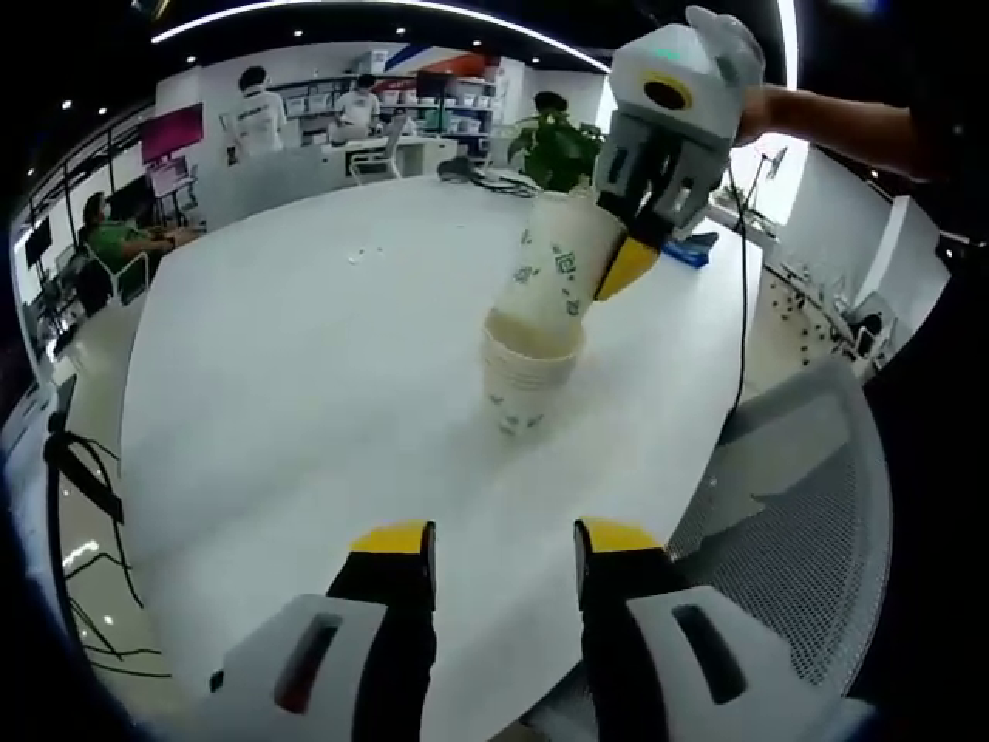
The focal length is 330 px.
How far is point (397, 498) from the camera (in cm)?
23.6
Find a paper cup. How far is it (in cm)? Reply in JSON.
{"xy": [572, 238], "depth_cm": 17.8}
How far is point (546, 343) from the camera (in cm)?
21.1
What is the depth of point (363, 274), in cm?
47.0
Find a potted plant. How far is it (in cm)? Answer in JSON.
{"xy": [561, 150], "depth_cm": 66.7}
